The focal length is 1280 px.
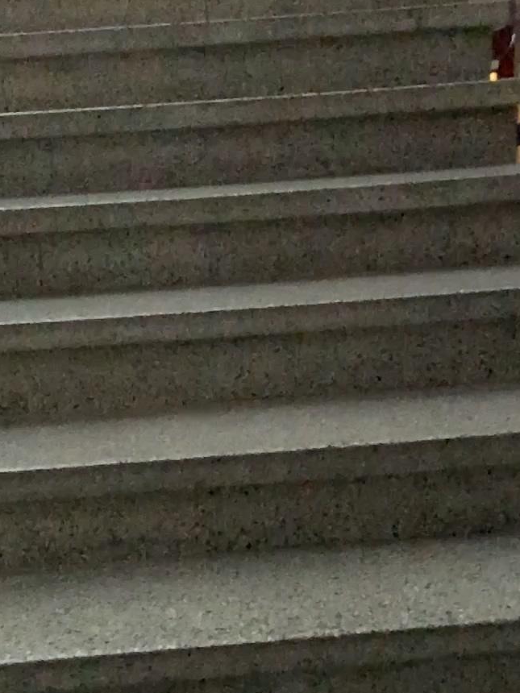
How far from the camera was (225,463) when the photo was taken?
5.95 feet

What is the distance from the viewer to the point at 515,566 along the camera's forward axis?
5.57ft

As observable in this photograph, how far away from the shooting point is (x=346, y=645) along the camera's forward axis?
1526 mm

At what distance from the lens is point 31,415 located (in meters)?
2.03

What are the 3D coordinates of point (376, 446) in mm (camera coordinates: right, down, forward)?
(166, 141, 1815)

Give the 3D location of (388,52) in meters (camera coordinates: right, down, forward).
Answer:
(0.27, -0.62, 2.82)

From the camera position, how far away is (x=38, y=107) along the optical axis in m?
2.76

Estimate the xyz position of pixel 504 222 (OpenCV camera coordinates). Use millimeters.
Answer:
(445, -224, 2380)

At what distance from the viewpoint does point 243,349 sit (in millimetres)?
2085

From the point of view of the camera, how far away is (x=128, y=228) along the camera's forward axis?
7.83 feet

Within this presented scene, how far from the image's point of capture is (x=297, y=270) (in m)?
2.32

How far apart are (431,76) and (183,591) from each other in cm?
146

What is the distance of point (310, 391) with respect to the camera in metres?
2.07
